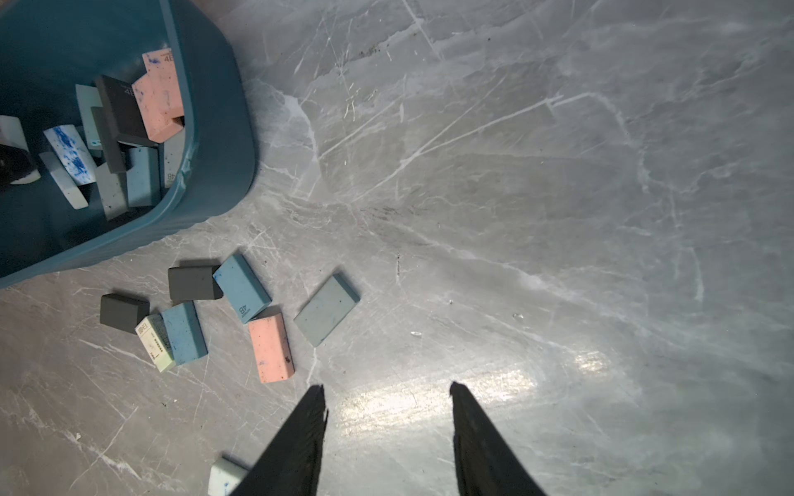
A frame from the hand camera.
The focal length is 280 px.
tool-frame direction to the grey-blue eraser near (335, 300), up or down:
Down.
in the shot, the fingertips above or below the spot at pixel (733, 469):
Above.
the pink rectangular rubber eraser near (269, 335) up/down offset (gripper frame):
6 cm down.
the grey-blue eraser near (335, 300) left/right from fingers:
4 cm left.
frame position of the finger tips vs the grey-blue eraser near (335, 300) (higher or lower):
Lower.
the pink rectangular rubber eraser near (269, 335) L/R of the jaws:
Left.
